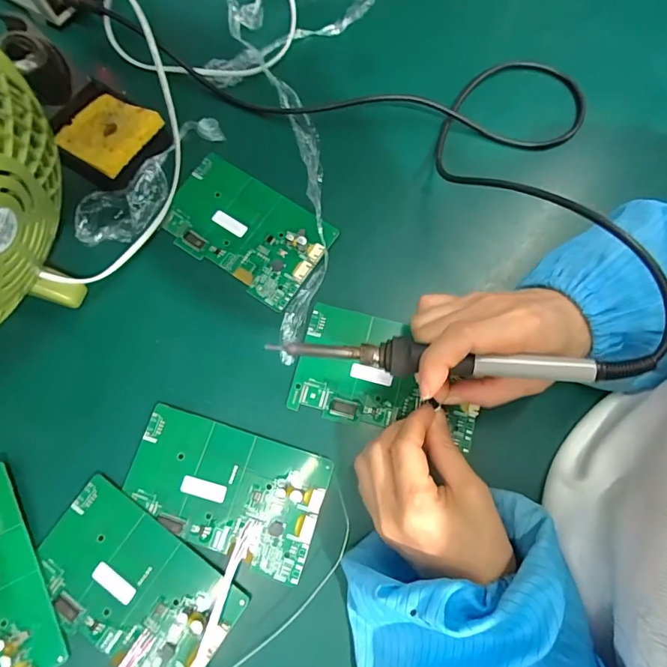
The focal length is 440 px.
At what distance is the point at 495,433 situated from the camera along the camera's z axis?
1.099ft

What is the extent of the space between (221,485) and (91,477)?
0.090 metres

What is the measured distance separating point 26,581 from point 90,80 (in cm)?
37.1

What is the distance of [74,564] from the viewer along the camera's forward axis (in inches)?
11.38

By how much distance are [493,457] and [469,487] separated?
88 mm

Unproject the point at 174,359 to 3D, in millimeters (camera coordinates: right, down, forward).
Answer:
(-118, 19, 329)

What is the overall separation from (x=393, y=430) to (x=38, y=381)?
0.261 meters

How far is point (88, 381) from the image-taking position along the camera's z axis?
1.069ft

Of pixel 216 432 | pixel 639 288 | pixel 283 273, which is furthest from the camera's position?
pixel 283 273

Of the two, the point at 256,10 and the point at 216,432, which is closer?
the point at 216,432

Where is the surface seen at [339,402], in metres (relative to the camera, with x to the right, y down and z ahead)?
(0.005, 0.050, 0.318)

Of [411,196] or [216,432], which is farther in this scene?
[411,196]

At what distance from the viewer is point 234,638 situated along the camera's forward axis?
0.896ft

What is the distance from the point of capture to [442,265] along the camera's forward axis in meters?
0.353

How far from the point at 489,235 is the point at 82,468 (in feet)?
1.129

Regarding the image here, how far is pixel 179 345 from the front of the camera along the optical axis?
333 mm

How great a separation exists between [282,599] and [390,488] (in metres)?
0.107

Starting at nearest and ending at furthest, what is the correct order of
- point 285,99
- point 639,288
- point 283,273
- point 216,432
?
1. point 639,288
2. point 216,432
3. point 283,273
4. point 285,99

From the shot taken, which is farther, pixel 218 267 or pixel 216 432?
pixel 218 267

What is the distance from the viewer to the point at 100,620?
0.280m

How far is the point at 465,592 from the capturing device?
219mm

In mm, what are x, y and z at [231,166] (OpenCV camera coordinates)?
(-86, -140, 373)

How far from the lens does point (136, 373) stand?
1.069 feet
